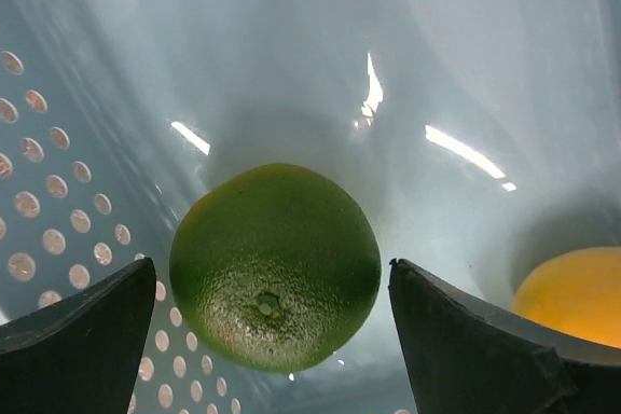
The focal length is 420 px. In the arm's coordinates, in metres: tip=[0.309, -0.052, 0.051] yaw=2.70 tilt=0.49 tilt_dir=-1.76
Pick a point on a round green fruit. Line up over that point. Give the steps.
Round green fruit: pixel (274, 267)
Where the gripper would land: (270, 264)
Error right in the image ~ 0.003 m
Error up in the image ~ 0.009 m
Image right, in the arm's axes = (cos(yaw), sin(yaw)) = (cos(2.70), sin(2.70)) = (-0.904, 0.427)
Image up, in the arm's axes = (-sin(yaw), cos(yaw)) = (-0.427, -0.904)
Move = error right * image right + error up * image up = 0.003 * (-0.904, 0.427) + 0.009 * (-0.427, -0.904) = (-0.007, -0.007) m
Target = tip + move = (0.309, -0.052) + (-0.007, -0.007) = (0.302, -0.059) m
Distance to move = sqrt((-0.007)**2 + (-0.007)**2) = 0.010 m
Already lined up (within 0.02 m)? 0.010 < 0.02, so yes
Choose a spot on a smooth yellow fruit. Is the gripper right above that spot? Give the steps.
Smooth yellow fruit: pixel (578, 297)
Where the gripper would land: (270, 264)
Error right in the image ~ 0.102 m
Error up in the image ~ -0.003 m
Image right, in the arm's axes = (cos(yaw), sin(yaw)) = (cos(2.70), sin(2.70)) = (-0.904, 0.427)
Image up, in the arm's axes = (-sin(yaw), cos(yaw)) = (-0.427, -0.904)
Move = error right * image right + error up * image up = 0.102 * (-0.904, 0.427) + (-0.003) * (-0.427, -0.904) = (-0.091, 0.046) m
Target = tip + move = (0.309, -0.052) + (-0.091, 0.046) = (0.218, -0.006) m
Distance to move = sqrt((-0.091)**2 + 0.046**2) = 0.102 m
Lined up (within 0.02 m)? 0.102 >= 0.02, so no
